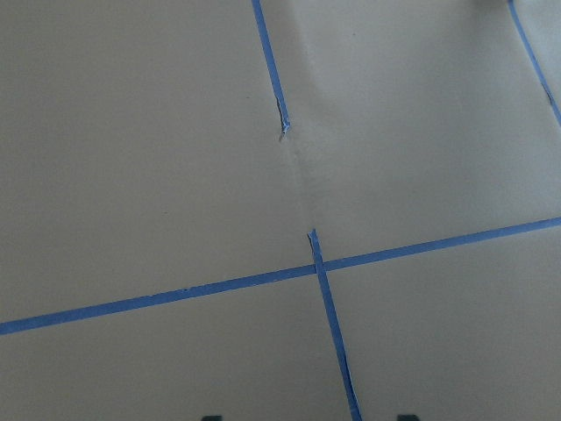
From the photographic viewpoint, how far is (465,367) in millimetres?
421

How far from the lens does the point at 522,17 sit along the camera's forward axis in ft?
1.96

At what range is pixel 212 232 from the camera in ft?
1.32

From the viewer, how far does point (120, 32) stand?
44.1cm

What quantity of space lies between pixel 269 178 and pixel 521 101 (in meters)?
0.38

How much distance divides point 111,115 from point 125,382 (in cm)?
25.5

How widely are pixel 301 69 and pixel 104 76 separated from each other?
21.8 cm

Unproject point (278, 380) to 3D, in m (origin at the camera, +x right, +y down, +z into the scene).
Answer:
(-0.002, 0.154, 0.375)

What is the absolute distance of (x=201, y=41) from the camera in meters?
0.46

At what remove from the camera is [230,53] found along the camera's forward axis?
46.6 cm

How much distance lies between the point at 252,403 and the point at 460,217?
0.31 meters

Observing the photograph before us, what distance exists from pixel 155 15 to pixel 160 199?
8.59 inches

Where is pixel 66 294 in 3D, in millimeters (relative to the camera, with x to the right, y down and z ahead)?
(-188, 71, 356)

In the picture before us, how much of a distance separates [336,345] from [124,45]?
38.3 cm

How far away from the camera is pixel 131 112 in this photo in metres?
0.42

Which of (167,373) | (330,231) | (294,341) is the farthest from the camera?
(330,231)

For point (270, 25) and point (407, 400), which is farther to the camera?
point (270, 25)

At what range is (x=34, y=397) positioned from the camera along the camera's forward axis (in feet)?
1.08

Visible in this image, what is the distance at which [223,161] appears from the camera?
0.42 metres

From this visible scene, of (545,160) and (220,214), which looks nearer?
(220,214)

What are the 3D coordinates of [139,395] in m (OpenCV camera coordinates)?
(-0.120, 0.155, 0.346)

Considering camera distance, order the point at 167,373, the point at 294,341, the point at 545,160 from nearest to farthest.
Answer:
the point at 167,373 → the point at 294,341 → the point at 545,160

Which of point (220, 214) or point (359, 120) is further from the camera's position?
point (359, 120)
